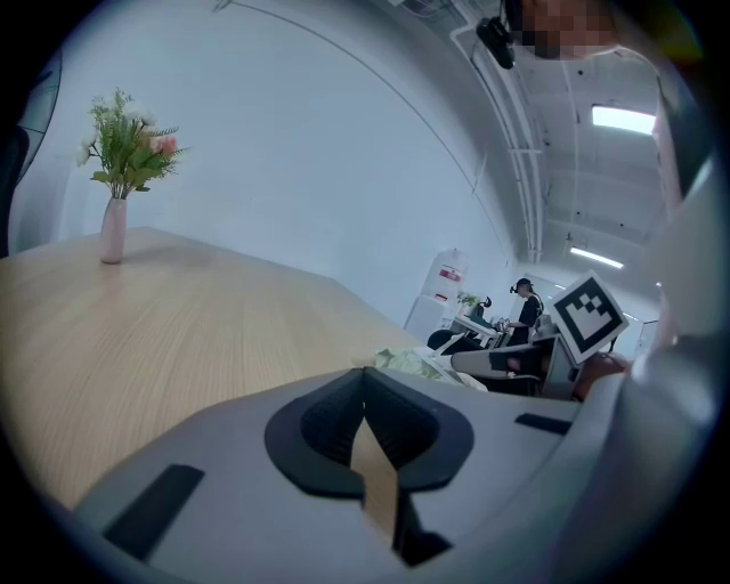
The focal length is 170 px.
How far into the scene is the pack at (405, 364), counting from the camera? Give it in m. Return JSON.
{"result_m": 0.222}
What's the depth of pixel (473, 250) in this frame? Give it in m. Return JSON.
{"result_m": 1.860}
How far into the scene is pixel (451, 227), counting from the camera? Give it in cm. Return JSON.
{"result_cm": 147.8}
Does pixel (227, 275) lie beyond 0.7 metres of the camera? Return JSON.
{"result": false}
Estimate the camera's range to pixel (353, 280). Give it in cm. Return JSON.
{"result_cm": 107.0}
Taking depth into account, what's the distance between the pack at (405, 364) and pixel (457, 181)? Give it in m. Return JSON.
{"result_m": 1.773}
